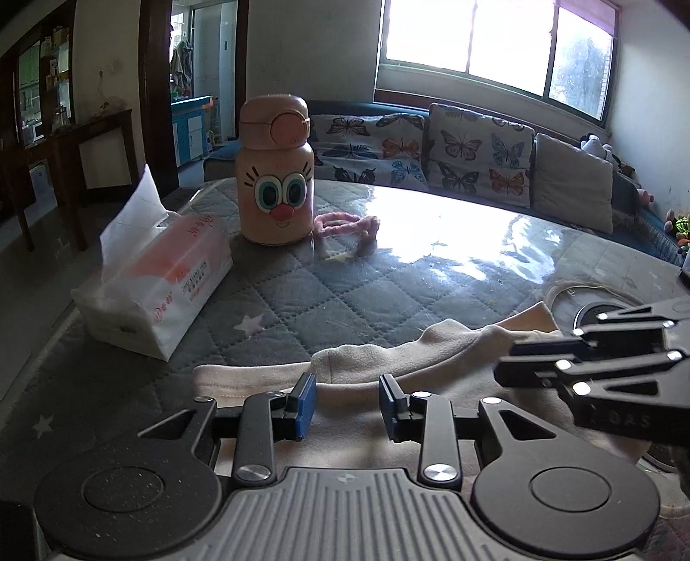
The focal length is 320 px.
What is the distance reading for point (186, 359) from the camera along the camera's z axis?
20.6 cm

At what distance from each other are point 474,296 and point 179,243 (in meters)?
0.264

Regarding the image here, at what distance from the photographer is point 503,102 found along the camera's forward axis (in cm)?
189.7

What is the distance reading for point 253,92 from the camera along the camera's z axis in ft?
5.238

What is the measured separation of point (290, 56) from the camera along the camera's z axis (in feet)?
4.736

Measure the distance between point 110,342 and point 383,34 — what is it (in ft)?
8.763

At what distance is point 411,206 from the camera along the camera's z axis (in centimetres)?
44.6

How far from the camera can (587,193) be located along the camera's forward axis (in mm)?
1409

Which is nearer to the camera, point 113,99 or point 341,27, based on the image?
point 341,27

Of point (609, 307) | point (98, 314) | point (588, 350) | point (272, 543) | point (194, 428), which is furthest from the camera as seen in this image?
point (609, 307)

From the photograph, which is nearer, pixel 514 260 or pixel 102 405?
pixel 102 405

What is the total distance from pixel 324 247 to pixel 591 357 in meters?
0.268

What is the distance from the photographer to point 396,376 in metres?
0.186

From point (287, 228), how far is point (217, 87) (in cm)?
382.1

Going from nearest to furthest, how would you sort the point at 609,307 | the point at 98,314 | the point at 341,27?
the point at 98,314
the point at 609,307
the point at 341,27

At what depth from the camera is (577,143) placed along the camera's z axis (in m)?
1.696

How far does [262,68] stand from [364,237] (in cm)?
182.7

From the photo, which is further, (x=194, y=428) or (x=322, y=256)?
(x=322, y=256)

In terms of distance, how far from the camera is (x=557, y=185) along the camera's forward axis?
1451 mm

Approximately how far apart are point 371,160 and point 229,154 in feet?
2.211

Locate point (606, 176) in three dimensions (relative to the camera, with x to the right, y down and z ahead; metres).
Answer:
(1.578, -0.770, 1.366)

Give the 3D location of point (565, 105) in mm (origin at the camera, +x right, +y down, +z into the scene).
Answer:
(1812, -1651, 1830)

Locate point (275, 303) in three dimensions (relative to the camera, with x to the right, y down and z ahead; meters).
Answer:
(-0.061, 0.000, 0.261)
